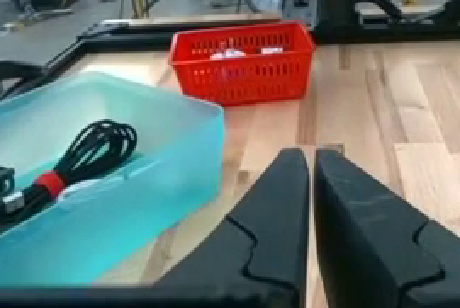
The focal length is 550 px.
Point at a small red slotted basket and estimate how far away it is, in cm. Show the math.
Location: (252, 79)
Edge pixels: (176, 71), (311, 58)
Span in the image = √((311 − 176)² + (71 − 58)²) = 136 px
Real span ≈ 14.0 cm
Depth = focal length × real span / span in the image = 550 × 14.0 / 136 = 56.6 cm
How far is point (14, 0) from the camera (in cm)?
363.7
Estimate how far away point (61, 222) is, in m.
0.328
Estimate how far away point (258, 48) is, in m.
0.665
